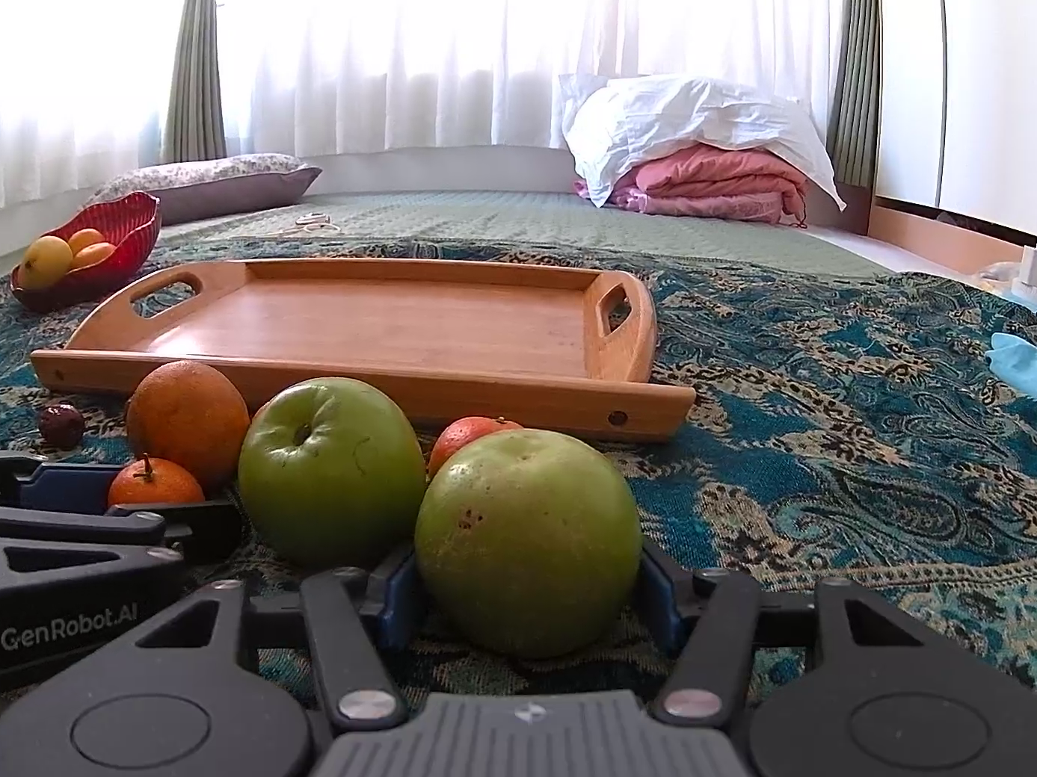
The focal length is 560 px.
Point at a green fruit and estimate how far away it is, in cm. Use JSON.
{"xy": [528, 536], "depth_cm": 11.4}
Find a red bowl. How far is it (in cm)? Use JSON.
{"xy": [96, 279], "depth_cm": 44.5}
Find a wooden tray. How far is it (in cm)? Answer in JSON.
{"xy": [454, 340], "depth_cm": 31.9}
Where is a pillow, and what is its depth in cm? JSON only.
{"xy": [632, 121], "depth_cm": 128.5}
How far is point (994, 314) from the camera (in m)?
0.48
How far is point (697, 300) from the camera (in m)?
0.43
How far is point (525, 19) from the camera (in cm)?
142.7
